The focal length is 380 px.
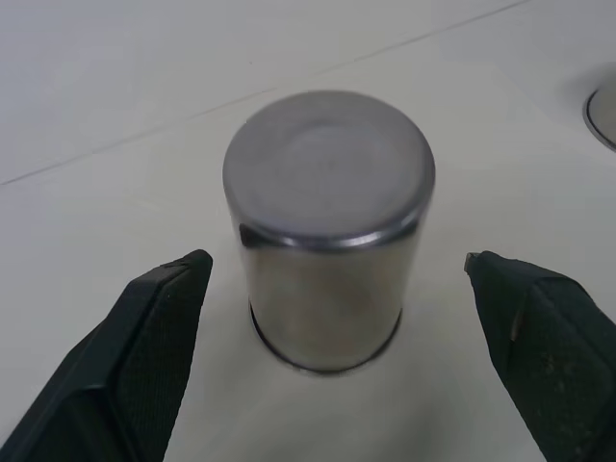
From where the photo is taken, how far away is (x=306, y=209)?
0.267 feet

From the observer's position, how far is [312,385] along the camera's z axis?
0.415ft

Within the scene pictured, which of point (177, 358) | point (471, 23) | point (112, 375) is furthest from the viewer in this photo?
point (471, 23)

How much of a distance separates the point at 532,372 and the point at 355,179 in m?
0.052

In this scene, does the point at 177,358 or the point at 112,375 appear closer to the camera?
the point at 112,375

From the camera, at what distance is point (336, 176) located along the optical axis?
0.281 ft

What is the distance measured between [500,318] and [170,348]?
0.225ft

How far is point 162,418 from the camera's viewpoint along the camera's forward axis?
6.9 centimetres

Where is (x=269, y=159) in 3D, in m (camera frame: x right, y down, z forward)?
(-0.009, -0.017, 0.089)

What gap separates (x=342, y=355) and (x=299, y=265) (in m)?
0.048

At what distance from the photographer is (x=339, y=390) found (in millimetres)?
125

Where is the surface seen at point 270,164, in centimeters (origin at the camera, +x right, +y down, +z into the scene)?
(-0.9, -1.6, 8.9)

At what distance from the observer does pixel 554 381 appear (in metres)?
0.065

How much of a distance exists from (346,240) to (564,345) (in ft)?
0.137

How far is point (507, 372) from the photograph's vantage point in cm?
7.9

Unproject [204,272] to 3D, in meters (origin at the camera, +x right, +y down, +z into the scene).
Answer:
(-0.027, 0.010, 0.098)

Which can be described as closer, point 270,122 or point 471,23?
point 270,122

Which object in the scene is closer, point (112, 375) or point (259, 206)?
point (112, 375)

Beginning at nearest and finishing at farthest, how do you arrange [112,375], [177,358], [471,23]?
[112,375] < [177,358] < [471,23]

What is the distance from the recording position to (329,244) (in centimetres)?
7.8

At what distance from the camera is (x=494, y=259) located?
0.087 metres

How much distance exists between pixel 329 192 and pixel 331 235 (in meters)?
0.011
